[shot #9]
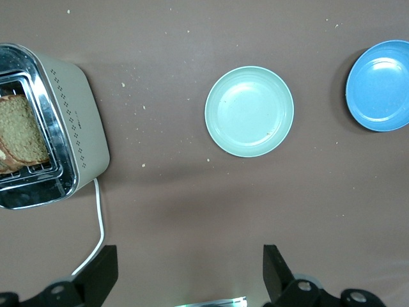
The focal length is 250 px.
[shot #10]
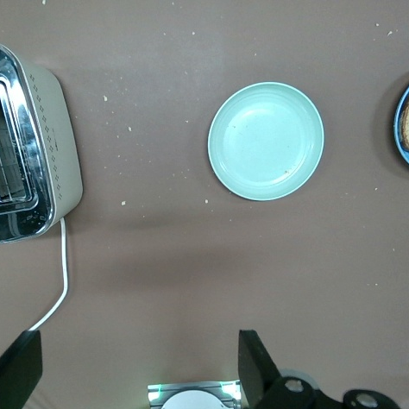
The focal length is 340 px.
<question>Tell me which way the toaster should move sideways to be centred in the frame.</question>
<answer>right</answer>
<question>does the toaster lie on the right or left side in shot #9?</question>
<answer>left</answer>
